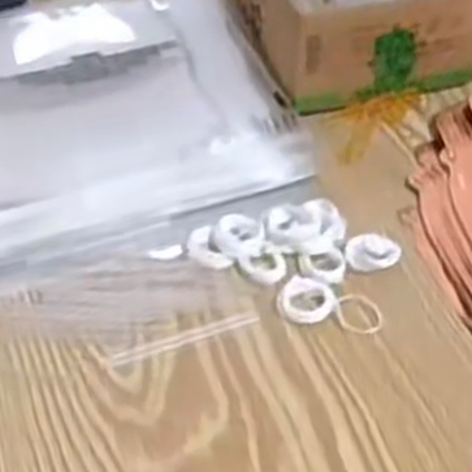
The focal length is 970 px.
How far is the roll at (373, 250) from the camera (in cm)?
51.3
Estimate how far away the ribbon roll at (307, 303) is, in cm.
49.0
